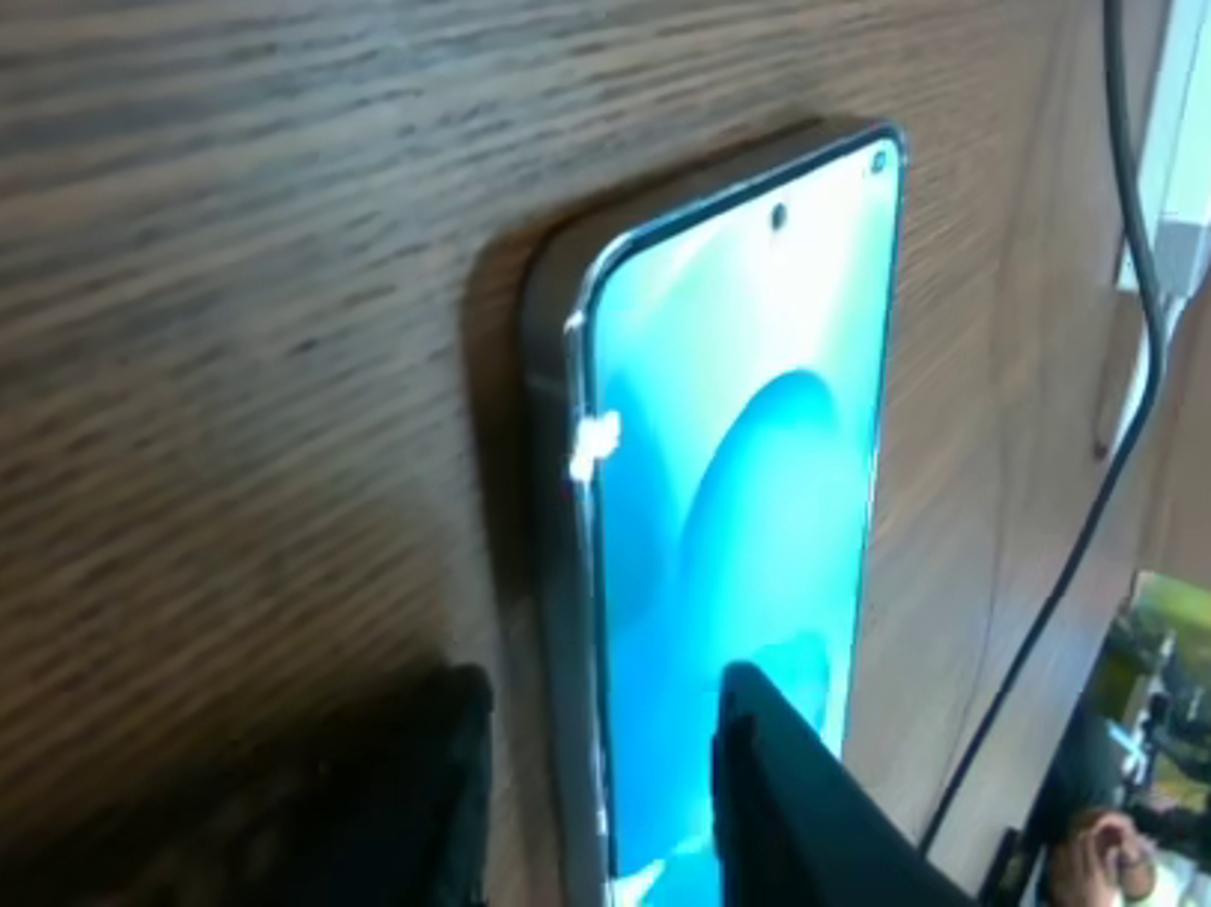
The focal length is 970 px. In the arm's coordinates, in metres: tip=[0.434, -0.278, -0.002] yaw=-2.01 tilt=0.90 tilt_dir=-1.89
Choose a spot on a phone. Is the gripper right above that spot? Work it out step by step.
Phone: at (741, 520)
Spot straight below the gripper: (559, 693)
Gap right in the picture: about 0.032 m
Gap up in the picture: about 0.006 m
Picture right, in the arm's axes = (cos(yaw), sin(yaw)) = (cos(-2.01), sin(-2.01)) = (-0.425, -0.905)
Picture up, in the arm's axes = (-sin(yaw), cos(yaw)) = (0.905, -0.425)
Move = gap right * picture right + gap up * picture up = 0.032 * (-0.425, -0.905) + 0.006 * (0.905, -0.425) = (-0.008, -0.032) m
Goal = tip + move = (0.434, -0.278) + (-0.008, -0.032) = (0.426, -0.310) m
Distance to move = sqrt((-0.008)^2 + (-0.032)^2) = 0.033 m
Lined up (within 0.02 m)? 0.033 >= 0.02, so no
